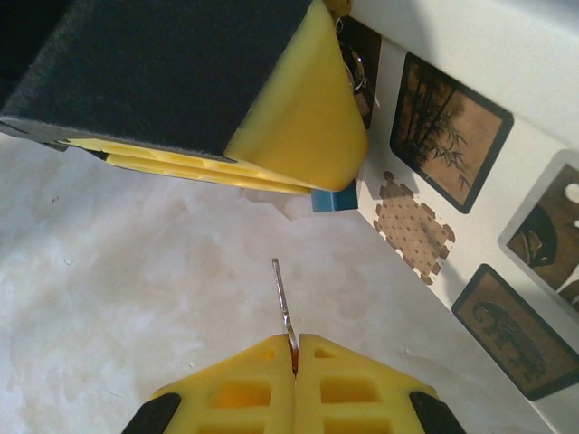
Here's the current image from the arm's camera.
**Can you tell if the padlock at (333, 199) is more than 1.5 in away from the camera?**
yes

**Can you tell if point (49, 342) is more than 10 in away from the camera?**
no

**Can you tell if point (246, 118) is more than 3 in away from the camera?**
no

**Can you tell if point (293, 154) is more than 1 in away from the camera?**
yes

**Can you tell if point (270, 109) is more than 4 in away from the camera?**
no

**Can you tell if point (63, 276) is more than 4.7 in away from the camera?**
yes

